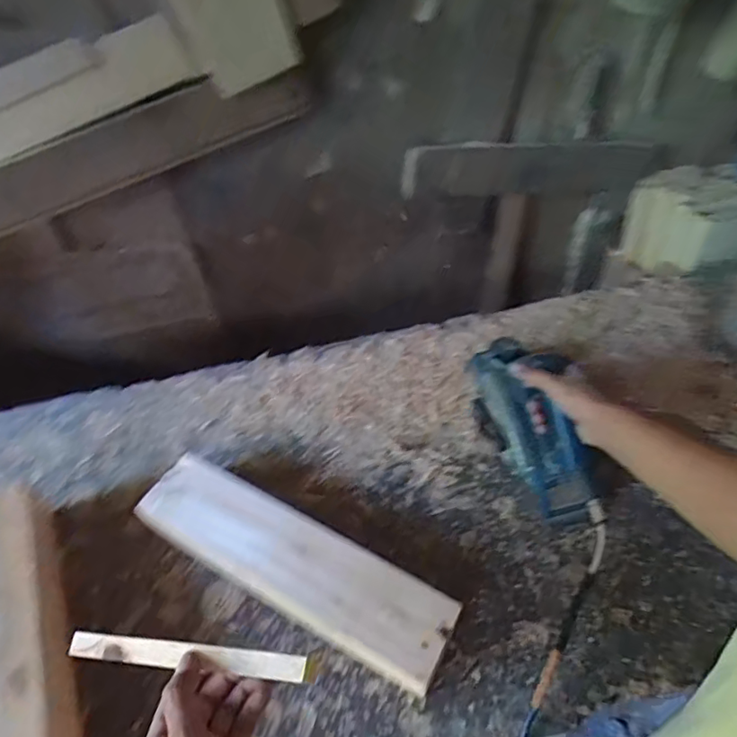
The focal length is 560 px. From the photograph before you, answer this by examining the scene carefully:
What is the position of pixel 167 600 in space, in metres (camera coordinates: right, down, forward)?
(-0.239, 0.276, 0.668)

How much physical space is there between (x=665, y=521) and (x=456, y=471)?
27.2cm

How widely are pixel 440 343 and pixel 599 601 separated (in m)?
0.453

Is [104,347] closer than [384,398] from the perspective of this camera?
No

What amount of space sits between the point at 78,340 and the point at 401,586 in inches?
40.60

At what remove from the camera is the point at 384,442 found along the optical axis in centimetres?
81.2

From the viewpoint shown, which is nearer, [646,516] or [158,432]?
[646,516]

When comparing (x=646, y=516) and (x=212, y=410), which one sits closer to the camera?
(x=646, y=516)

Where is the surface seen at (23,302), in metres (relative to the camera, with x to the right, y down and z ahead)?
(-0.741, -0.142, 1.209)

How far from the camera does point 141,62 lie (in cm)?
79.7

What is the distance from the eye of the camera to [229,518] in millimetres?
665

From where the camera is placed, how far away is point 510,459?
76.6 centimetres

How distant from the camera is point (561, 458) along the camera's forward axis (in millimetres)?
693

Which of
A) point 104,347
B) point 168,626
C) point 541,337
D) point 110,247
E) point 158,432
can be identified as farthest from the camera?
point 104,347

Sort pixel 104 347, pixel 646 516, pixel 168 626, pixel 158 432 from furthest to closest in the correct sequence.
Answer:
pixel 104 347, pixel 158 432, pixel 646 516, pixel 168 626

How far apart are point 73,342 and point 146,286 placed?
0.257 meters

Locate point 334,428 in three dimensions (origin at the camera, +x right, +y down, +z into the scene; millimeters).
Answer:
(-50, 88, 828)

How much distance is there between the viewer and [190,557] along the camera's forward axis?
69.4 centimetres

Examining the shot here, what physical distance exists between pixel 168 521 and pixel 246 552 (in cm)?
11.0

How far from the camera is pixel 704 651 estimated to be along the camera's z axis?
623mm

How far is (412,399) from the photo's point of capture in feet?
2.825

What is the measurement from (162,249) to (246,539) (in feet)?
2.238

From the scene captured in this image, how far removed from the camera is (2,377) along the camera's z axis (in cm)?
125.5
